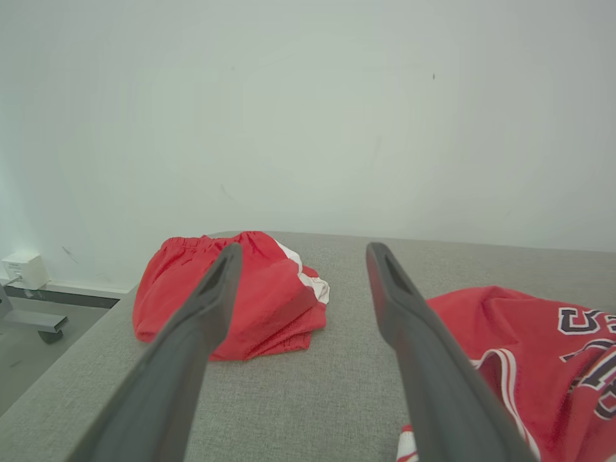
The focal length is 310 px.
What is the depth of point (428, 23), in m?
0.500
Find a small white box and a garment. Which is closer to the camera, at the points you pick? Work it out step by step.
Small white box: pixel (22, 264), depth ≈ 78.4 cm
Garment: pixel (282, 300), depth ≈ 26.8 cm
Comparison: 26.8 < 78.4
Closer: garment
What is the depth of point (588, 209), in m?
0.578
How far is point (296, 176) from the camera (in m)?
0.633
